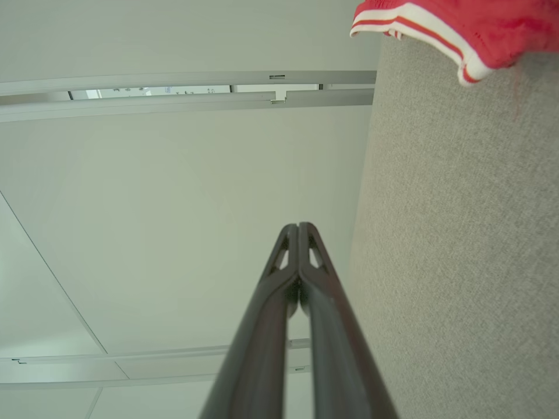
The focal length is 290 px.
Estimate the distance from the camera to point <542, 127>. Write numbers in words. one hundred twenty-six millimetres
Please tell me the depth of point <492, 270> as seen from the camera. Write numbers in words. one hundred sixty-three millimetres
What's the camera's distance to point <346, 45>? Write numbers in words. six hundred ten millimetres
What distance is there between point <33, 360> and point <542, 127>? Write numbers in words. one thousand seven hundred fifty-three millimetres
Does point <33, 360> sit beyond the 590 millimetres mark from the camera? Write 1 for yes and 0 for no. 1
What's the range from the camera to point <437, 390>? Write numbers in words. two hundred thirty millimetres
Of the two, point <408, 128> and point <98, 372>, which is closest to the camera? point <408, 128>
Between point <346, 45> and point <98, 372>, what's the distance? Write numbers in words. one thousand six hundred one millimetres
